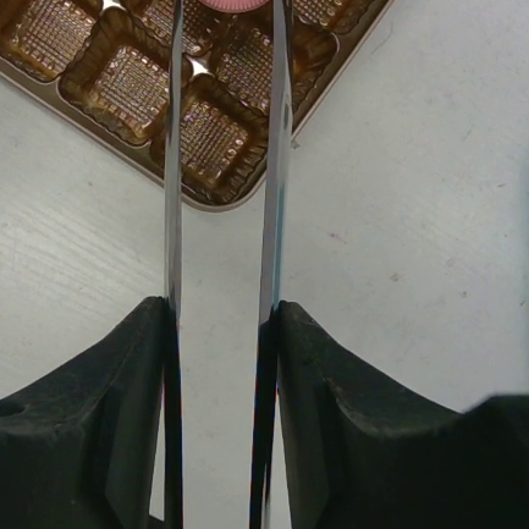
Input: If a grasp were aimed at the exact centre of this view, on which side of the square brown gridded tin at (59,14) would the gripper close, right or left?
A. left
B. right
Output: B
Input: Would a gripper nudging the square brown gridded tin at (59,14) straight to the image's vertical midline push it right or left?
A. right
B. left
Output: A
